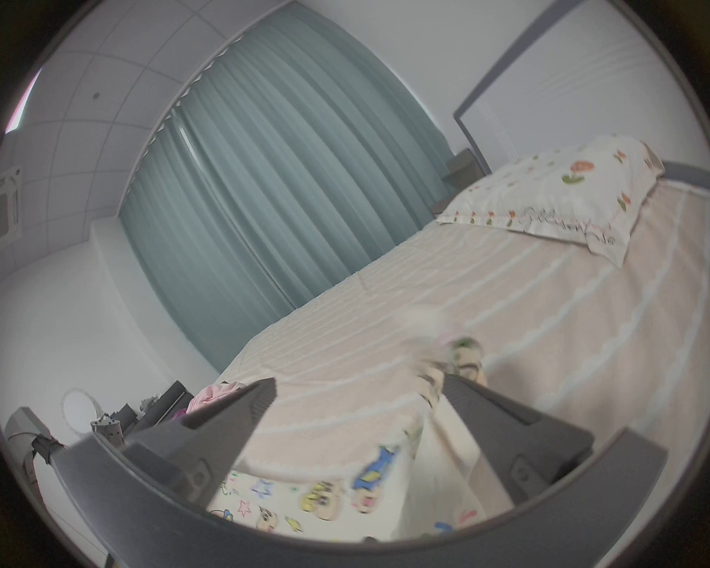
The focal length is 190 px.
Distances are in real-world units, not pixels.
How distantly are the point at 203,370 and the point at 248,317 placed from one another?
46.70 inches

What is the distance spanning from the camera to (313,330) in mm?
666

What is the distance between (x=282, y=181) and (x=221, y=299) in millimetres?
1229

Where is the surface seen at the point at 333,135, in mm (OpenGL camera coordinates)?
(-141, 1021, -1101)

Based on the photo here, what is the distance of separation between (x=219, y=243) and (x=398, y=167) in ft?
5.109

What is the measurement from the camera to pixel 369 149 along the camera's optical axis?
1132 mm

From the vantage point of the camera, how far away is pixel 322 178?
1213 mm

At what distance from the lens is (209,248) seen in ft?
4.730

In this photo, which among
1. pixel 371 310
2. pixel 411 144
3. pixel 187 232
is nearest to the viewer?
pixel 371 310

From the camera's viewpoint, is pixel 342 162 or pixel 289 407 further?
pixel 342 162

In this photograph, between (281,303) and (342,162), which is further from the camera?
(281,303)

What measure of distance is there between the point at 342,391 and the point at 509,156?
1.047 metres

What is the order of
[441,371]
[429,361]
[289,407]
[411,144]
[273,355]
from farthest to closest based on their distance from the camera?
[411,144], [273,355], [289,407], [429,361], [441,371]

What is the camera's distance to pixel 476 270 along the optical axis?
0.343 meters

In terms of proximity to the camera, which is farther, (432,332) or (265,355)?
(265,355)

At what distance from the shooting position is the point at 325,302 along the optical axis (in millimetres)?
913

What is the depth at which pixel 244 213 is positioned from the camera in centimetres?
132.4

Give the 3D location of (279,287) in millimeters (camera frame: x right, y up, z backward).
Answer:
(-616, -25, -1502)

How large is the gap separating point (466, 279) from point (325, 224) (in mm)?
1142

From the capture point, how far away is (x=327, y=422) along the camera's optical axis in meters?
0.245

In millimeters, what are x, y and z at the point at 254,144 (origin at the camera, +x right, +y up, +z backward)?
(-746, 1053, -1133)

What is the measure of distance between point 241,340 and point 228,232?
43.16 inches

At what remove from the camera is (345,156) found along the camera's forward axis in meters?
1.153
